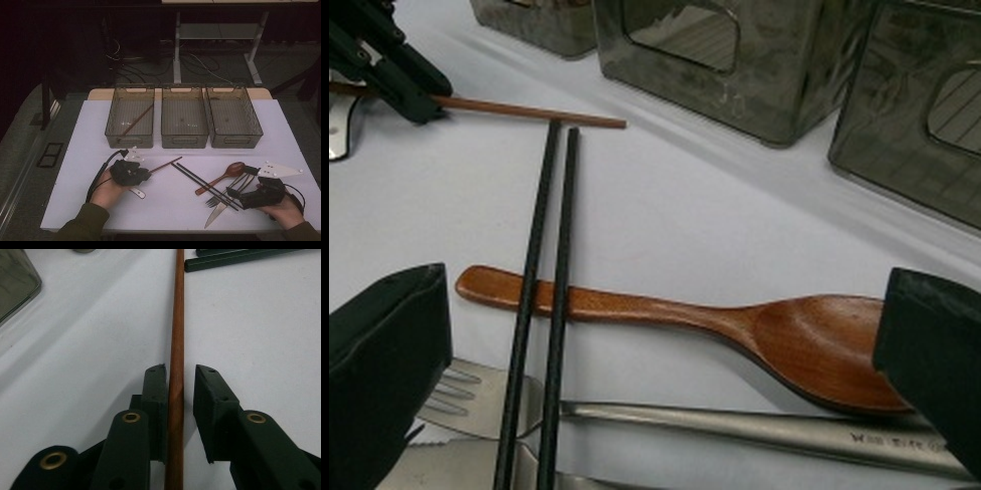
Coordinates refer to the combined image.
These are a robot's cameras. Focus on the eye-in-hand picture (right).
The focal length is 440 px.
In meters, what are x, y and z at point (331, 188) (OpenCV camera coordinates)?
(-0.187, -0.033, 0.239)

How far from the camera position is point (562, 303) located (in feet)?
0.539

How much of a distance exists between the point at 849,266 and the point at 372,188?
24.5 centimetres

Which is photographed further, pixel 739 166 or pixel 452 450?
pixel 739 166

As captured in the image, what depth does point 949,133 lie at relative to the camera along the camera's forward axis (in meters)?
0.229

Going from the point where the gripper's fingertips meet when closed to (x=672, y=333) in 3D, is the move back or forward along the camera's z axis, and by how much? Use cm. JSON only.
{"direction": "forward", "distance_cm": 4.9}

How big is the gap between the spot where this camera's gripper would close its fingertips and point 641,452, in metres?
0.060

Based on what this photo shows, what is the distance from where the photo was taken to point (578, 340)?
0.162 meters

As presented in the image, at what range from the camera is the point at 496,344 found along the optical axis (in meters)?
0.163

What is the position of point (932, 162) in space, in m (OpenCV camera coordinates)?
(0.110, -0.033, 0.185)

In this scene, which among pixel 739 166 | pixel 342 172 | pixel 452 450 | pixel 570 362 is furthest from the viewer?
pixel 342 172

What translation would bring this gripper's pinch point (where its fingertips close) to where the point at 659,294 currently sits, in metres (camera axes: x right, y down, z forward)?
(0.003, 0.013, 0.062)

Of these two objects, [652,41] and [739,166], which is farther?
[652,41]

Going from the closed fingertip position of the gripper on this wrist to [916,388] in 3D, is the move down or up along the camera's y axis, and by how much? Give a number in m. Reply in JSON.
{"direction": "down", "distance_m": 0.020}

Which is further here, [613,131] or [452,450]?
[613,131]

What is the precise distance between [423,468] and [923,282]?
0.142 m

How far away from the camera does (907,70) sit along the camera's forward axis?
17.3 cm

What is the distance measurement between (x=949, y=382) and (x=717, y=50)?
200 millimetres

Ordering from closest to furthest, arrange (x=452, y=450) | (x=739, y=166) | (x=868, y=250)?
(x=452, y=450) → (x=868, y=250) → (x=739, y=166)

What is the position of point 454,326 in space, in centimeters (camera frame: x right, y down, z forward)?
(-8.0, 3.2, 16.9)

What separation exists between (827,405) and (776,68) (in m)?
0.149

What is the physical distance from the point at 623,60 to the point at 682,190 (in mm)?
115

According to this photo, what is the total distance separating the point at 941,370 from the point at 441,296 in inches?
3.45

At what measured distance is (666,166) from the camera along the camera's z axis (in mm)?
231

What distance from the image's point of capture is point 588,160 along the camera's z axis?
240mm

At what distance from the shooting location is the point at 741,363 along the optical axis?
153 millimetres

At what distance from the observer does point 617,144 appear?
0.814ft
